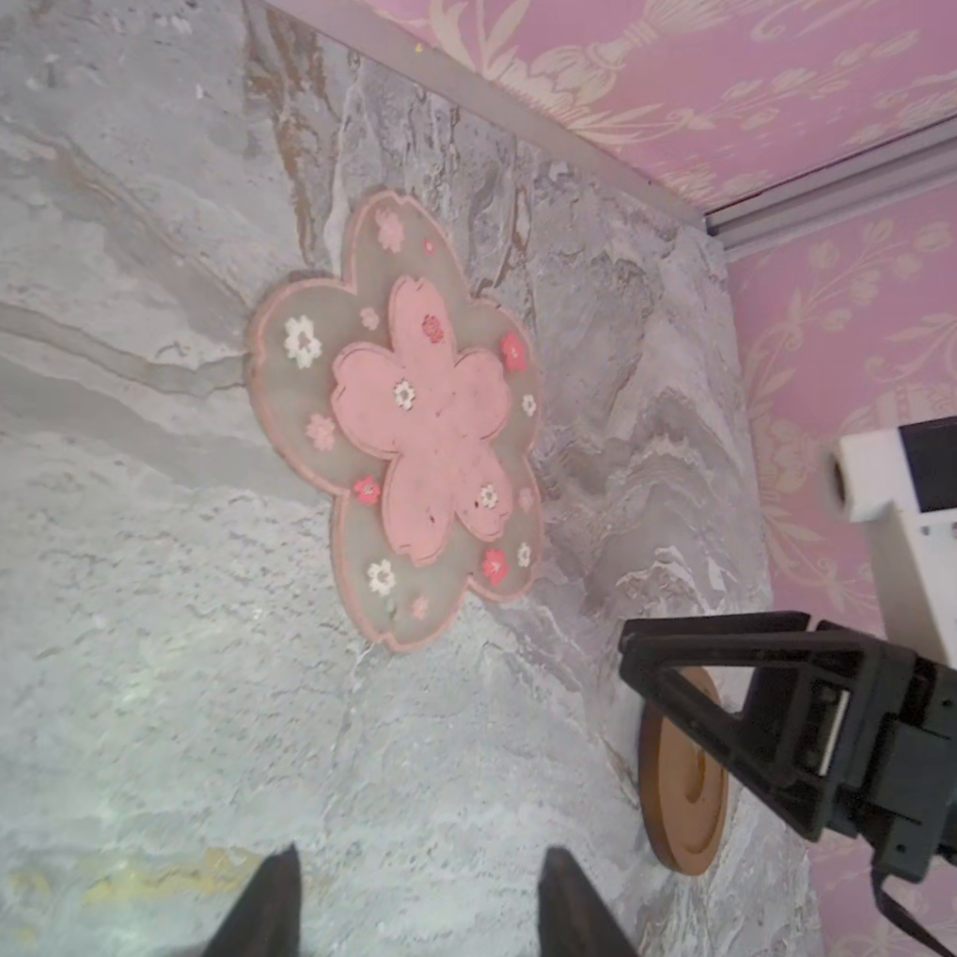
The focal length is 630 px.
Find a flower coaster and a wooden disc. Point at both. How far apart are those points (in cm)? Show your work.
Flower coaster: at (393, 368), depth ≈ 22.6 cm
Wooden disc: at (687, 787), depth ≈ 36.8 cm
Offset across the image ≈ 25.6 cm
Depth offset = 36.8 − 22.6 = 14.2 cm
Total distance = √(offset across the image² + depth offset²) = √(25.6² + 14.2²) = 29.3 cm
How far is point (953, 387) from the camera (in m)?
0.52
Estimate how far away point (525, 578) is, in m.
0.28
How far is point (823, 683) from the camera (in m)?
0.22
